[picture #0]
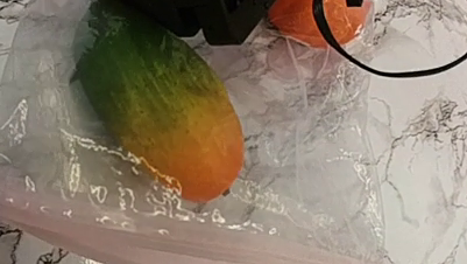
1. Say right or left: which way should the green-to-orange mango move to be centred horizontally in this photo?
right
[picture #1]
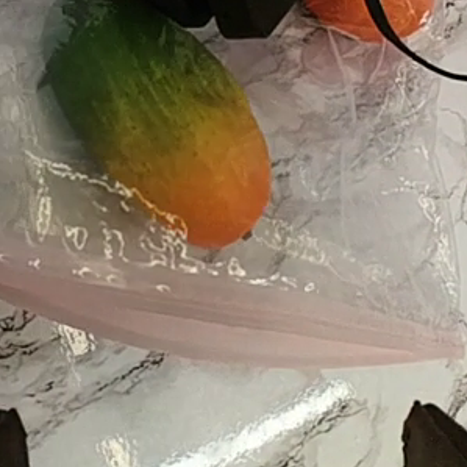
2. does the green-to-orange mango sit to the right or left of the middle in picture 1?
left
